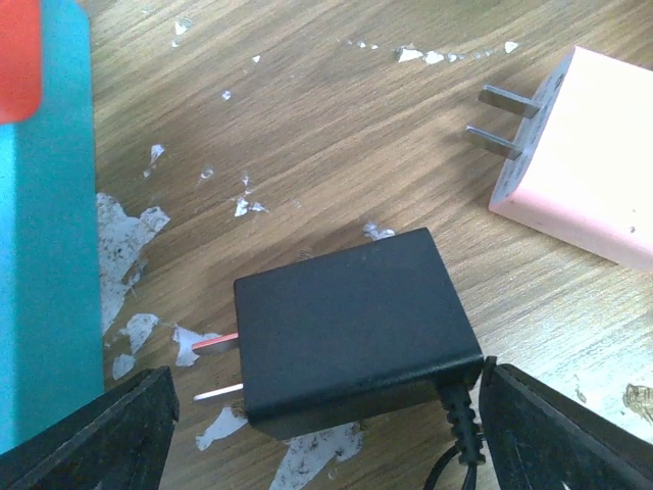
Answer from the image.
Q1. Which border of the frame, right or left, lies nearest the pink adapter located at (578, 153)?
a. right
b. left
A1. a

Q2. In OpenGL-style texture coordinates with v = 0 at the bottom of the image, which has the greater v, the teal strip located at (51, 226) or the black plug located at (352, 328)?
a. the black plug
b. the teal strip
A2. b

Q3. If this image were projected onto a thin screen and watched from behind the screen, would the teal strip located at (51, 226) appear to the right or left of the black plug located at (352, 328)?
a. left
b. right
A3. b

Q4. In a horizontally flipped copy of this photo, which side of the teal strip located at (51, 226) would the pink adapter located at (578, 153) be on: right or left?
a. right
b. left
A4. b

